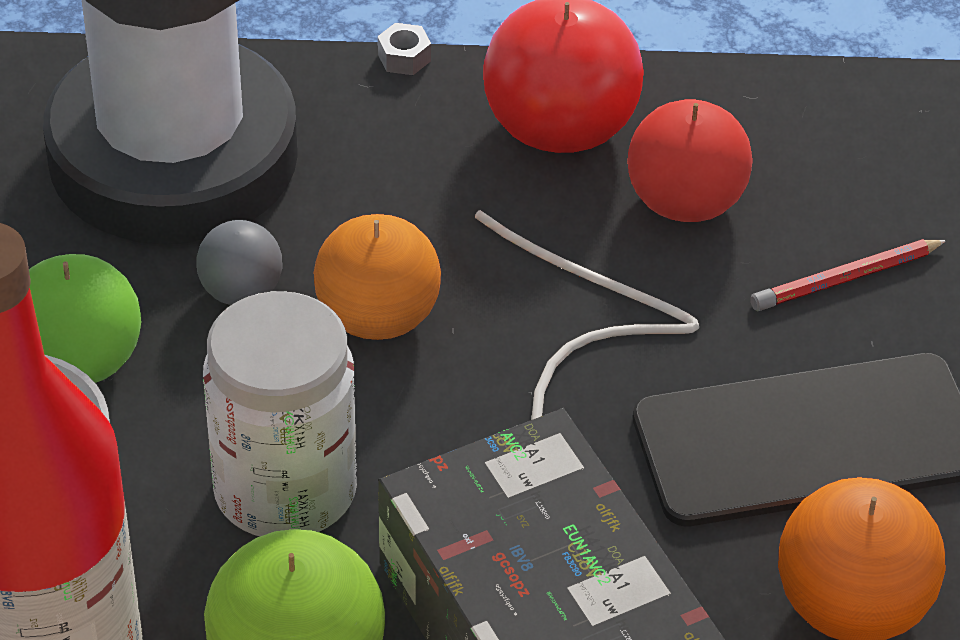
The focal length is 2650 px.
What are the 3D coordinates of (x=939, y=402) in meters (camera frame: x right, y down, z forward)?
(0.223, 0.040, 1.286)

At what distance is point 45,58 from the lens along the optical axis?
1.45 m

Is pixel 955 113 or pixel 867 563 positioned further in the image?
pixel 955 113

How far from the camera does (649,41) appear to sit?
266.1cm

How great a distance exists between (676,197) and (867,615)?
0.898 feet

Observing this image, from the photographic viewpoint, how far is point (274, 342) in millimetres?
1172

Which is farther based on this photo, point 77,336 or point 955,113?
point 955,113

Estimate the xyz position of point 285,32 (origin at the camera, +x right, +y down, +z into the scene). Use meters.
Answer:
(-0.195, -0.289, 2.660)

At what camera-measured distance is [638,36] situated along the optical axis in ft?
8.74

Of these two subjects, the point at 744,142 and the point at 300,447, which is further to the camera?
the point at 744,142

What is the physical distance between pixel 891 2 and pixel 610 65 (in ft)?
4.62

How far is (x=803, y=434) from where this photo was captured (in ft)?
4.17

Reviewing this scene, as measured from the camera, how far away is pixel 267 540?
1.15 meters

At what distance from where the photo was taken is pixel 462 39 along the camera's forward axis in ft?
8.72

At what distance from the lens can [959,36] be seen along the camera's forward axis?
8.774ft

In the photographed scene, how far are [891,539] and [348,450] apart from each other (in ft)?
0.81

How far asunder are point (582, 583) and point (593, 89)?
0.32m
